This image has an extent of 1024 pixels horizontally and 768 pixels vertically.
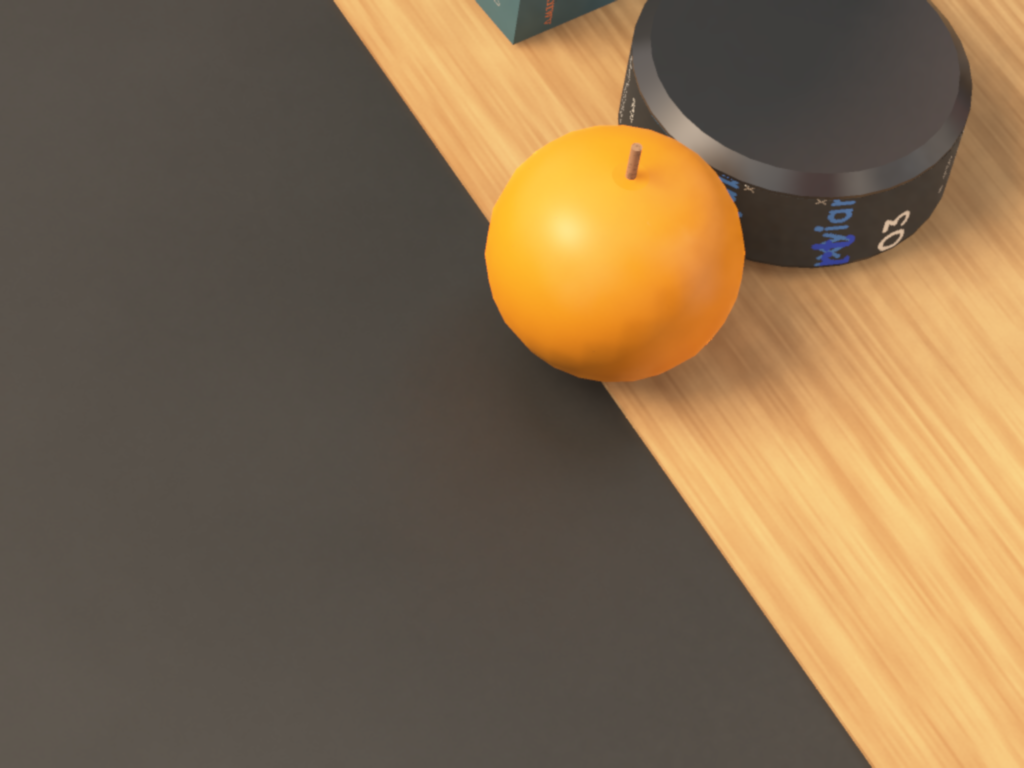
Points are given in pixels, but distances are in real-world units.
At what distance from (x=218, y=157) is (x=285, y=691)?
156 millimetres

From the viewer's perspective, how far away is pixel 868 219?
0.846 meters

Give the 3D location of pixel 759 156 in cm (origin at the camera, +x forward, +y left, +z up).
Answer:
(83.5, -5.9, 5.4)

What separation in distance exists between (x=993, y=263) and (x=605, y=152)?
12.0 centimetres

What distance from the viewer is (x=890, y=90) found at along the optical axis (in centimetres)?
85.3

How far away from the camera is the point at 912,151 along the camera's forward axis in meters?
0.841

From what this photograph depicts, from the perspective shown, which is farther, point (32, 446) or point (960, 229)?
point (960, 229)

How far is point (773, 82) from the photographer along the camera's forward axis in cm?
85.0

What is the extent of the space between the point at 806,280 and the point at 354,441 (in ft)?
0.406

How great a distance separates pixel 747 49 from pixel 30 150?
0.178m

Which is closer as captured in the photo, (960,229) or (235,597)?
(235,597)

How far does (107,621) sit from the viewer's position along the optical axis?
0.779m

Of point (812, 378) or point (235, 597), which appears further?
point (812, 378)

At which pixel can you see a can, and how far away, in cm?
[808, 115], 84.5 cm

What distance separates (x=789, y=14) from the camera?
86.5 cm

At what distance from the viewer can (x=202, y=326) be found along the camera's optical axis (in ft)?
2.729

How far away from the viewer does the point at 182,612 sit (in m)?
0.782

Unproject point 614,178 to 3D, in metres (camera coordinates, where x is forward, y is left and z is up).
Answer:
(0.798, -0.023, 0.047)
